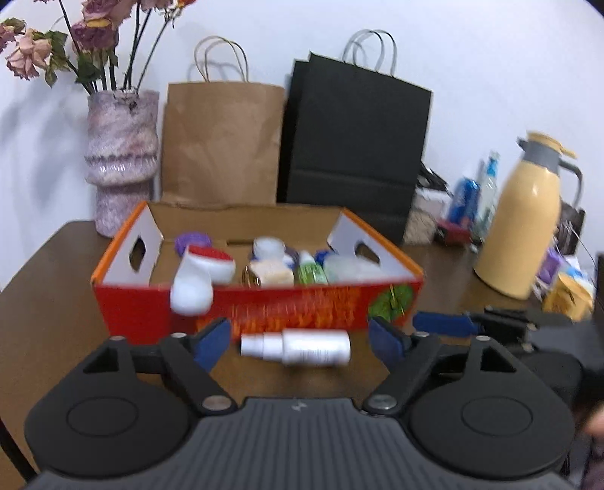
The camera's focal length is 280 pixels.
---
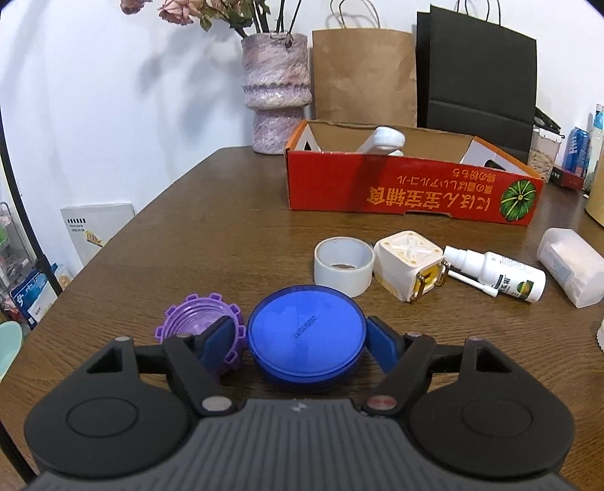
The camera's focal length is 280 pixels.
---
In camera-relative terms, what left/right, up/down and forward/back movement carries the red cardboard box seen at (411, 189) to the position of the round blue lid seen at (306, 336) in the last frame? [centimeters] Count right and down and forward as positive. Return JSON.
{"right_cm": -11.6, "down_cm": 10.9, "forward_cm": -14.5}
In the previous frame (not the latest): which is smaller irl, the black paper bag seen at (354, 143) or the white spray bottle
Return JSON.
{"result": "white spray bottle"}
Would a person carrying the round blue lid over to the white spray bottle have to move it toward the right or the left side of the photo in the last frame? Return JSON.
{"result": "right"}
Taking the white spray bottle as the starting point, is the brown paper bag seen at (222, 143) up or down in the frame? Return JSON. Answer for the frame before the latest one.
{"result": "up"}
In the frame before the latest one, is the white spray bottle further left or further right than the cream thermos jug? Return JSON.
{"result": "left"}
